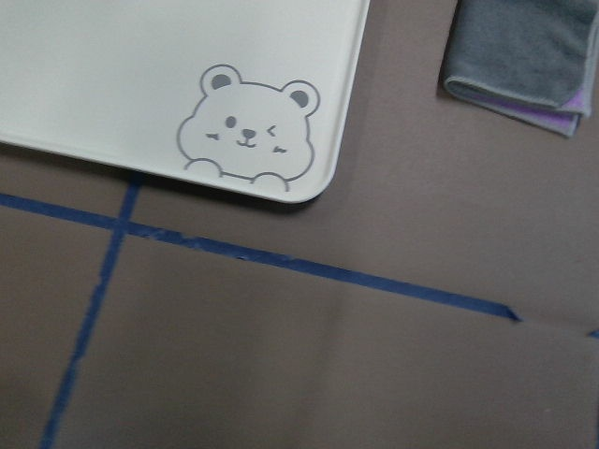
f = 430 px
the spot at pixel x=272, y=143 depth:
35.7 cm.
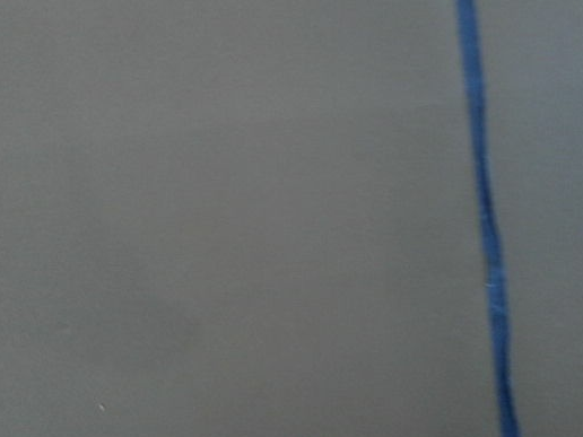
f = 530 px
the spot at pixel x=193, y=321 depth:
22.1 cm.
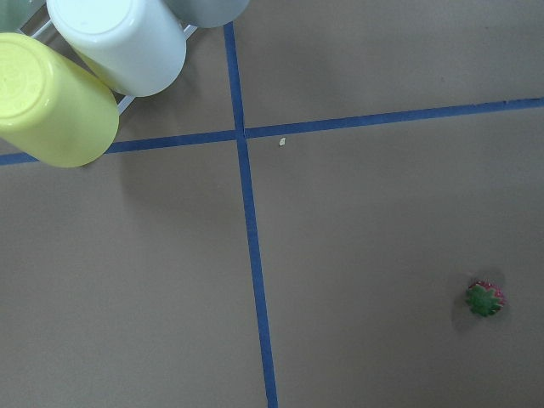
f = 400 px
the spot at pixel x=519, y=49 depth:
39.7 cm.
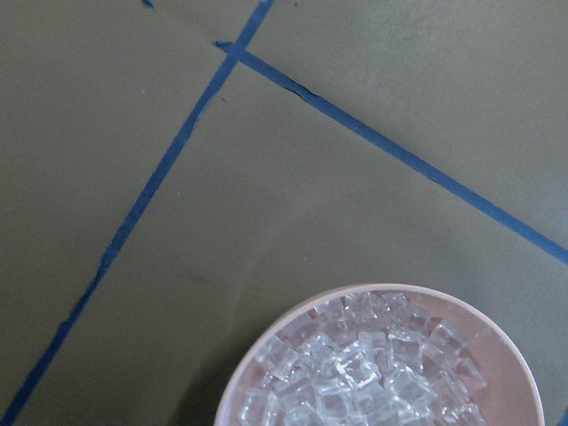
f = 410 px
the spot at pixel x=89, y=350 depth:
32.9 cm.
